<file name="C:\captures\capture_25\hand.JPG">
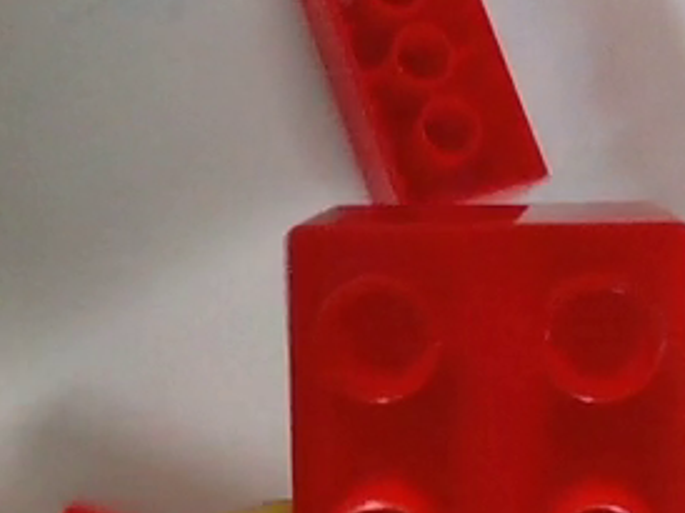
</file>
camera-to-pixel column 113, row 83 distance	20.1 centimeters
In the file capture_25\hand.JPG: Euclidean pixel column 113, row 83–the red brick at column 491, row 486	14.9 centimeters
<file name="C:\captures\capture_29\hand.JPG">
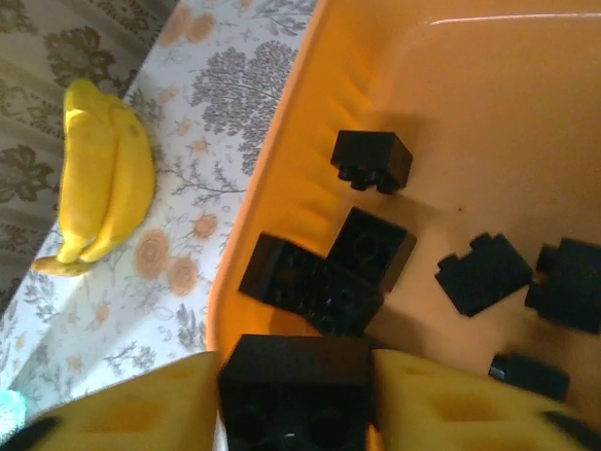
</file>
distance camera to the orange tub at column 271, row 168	19.2 centimeters
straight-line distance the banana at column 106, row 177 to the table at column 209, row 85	11.0 centimeters
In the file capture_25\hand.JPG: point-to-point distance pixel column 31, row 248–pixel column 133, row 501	5.1 centimeters
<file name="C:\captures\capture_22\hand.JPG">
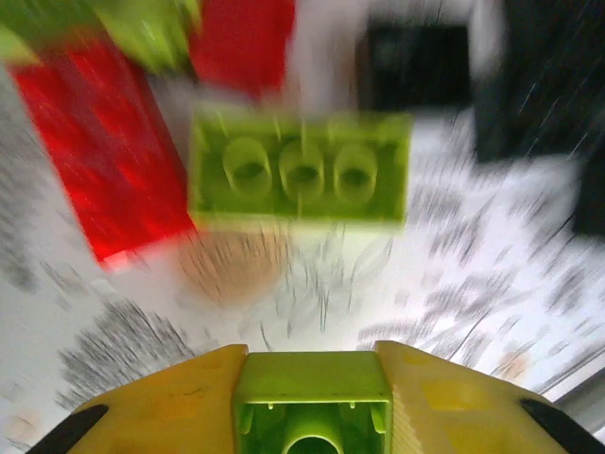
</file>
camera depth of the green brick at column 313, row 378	7.7 centimeters
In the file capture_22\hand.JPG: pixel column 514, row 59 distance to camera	12.7 centimeters
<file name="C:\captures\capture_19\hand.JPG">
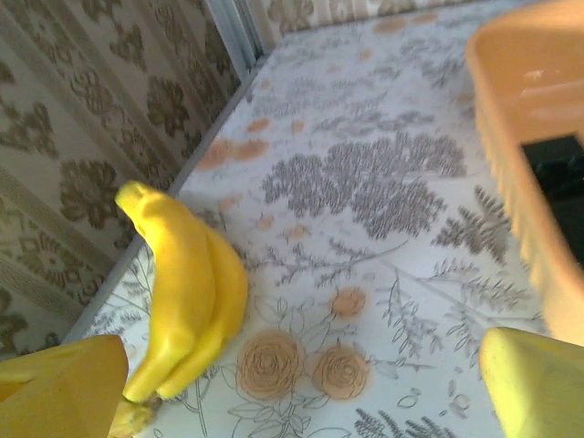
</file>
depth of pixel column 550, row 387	6.9 centimeters
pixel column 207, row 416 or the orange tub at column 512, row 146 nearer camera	the orange tub at column 512, row 146
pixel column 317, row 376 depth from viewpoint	18.4 centimeters
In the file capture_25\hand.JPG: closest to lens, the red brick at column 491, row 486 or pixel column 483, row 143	the red brick at column 491, row 486
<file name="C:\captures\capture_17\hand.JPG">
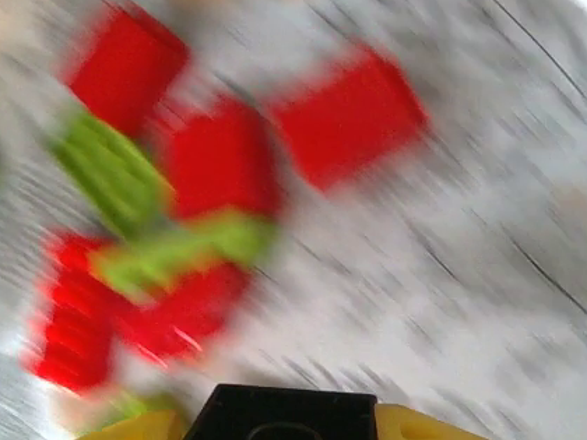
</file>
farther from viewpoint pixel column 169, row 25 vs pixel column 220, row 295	pixel column 169, row 25
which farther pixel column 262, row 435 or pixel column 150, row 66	pixel column 150, row 66
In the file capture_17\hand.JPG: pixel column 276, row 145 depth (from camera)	21.2 centimeters
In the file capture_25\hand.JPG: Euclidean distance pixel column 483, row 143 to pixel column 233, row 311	5.9 centimeters
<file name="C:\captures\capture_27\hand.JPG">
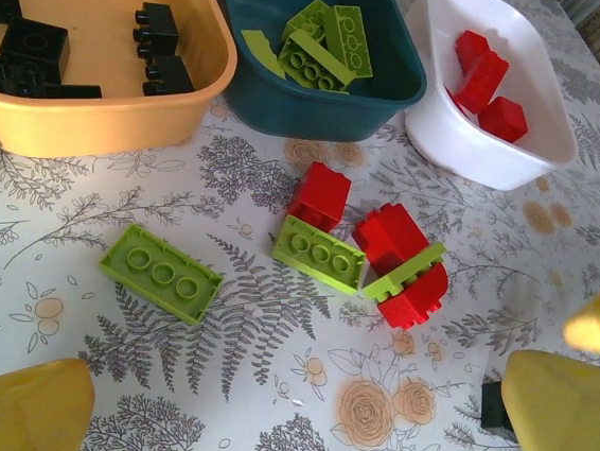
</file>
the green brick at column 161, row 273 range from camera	23.6 centimeters
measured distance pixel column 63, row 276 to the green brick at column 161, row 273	5.2 centimeters
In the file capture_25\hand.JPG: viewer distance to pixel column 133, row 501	18.9 centimeters
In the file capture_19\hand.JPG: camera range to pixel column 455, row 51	34.4 centimeters
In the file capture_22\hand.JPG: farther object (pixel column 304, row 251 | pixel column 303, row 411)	pixel column 304, row 251
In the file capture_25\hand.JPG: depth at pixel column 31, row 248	19.4 centimeters
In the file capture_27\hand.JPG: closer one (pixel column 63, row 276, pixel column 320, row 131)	pixel column 63, row 276
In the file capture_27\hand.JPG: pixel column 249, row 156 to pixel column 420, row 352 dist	19.0 centimeters
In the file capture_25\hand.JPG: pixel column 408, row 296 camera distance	7.4 centimeters
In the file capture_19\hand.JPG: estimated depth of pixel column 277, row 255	24.4 centimeters
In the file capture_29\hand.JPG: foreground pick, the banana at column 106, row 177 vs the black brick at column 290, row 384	the black brick
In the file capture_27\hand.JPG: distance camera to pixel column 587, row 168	52.0 centimeters
